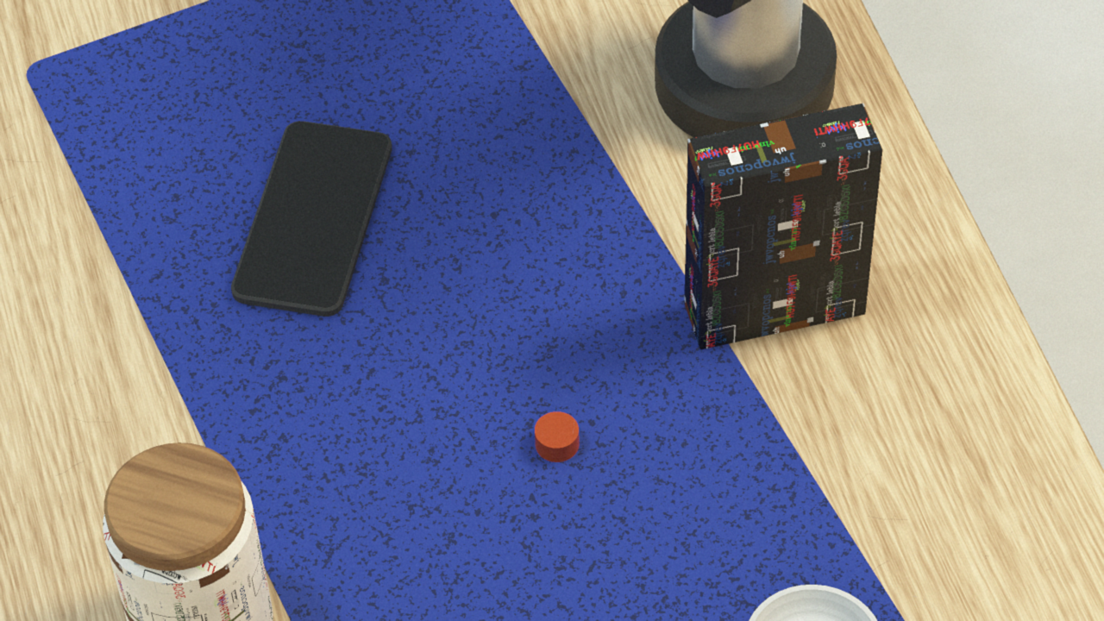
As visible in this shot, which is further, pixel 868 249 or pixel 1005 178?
pixel 1005 178

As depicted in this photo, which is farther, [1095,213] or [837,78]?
[1095,213]

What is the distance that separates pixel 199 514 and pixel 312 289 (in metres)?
0.270

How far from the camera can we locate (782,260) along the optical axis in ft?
5.487

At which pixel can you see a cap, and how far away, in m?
(556, 436), 1.671 m

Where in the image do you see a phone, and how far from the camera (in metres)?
(312, 219), 1.780 metres

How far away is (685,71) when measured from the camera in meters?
1.812

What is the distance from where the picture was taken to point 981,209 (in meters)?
2.596

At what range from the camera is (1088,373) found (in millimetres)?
2486

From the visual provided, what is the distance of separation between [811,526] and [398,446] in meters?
0.243

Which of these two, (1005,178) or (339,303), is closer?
(339,303)

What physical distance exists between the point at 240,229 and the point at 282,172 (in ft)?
0.153

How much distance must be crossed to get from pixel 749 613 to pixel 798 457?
109 millimetres

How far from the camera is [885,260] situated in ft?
5.782

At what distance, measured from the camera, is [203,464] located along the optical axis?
1527mm

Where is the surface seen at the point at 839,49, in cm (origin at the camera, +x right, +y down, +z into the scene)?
(18.5, -16.8, 186.6)

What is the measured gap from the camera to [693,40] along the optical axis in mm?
1815

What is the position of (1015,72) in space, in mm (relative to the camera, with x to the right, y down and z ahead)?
(430, -220, 2692)

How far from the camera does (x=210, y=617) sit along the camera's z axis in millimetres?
1540
